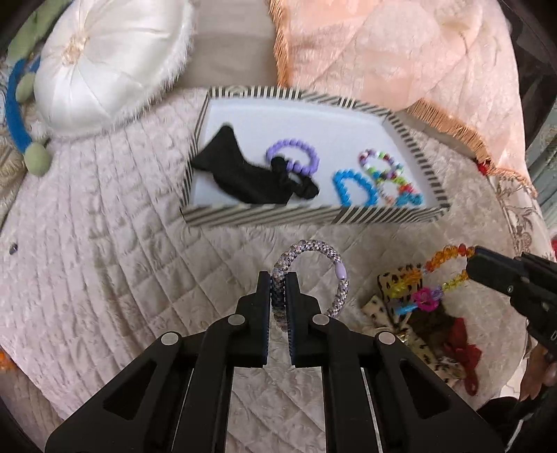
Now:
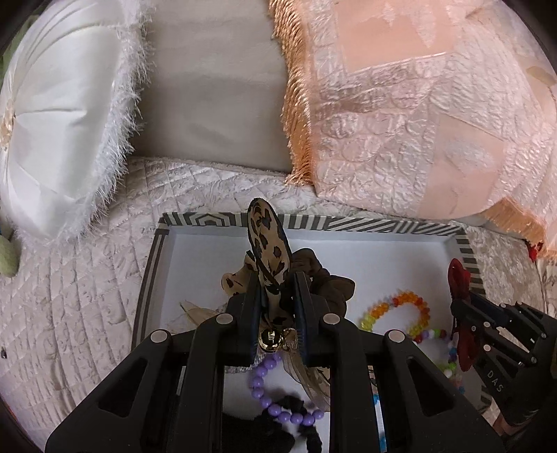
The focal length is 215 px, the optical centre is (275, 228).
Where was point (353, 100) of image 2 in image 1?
[311, 42]
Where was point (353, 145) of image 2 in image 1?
[312, 66]
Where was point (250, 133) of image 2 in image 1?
[251, 66]
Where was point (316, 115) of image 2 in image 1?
[291, 51]
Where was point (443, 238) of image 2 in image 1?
[379, 119]
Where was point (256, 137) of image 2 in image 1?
[254, 68]
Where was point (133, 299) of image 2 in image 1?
[182, 137]
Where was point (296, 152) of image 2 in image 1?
[280, 71]
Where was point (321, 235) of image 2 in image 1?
[297, 104]
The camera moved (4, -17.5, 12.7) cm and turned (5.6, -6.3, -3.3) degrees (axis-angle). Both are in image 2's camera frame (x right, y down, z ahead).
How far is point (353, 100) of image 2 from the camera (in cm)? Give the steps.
Same point in image 1: (311, 42)
Lens distortion: too large to triangulate
Estimated depth ≈ 15.6 cm
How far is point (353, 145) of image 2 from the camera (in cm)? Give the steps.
Same point in image 1: (312, 66)
Lens distortion: too large to triangulate
Estimated depth ≈ 19.7 cm
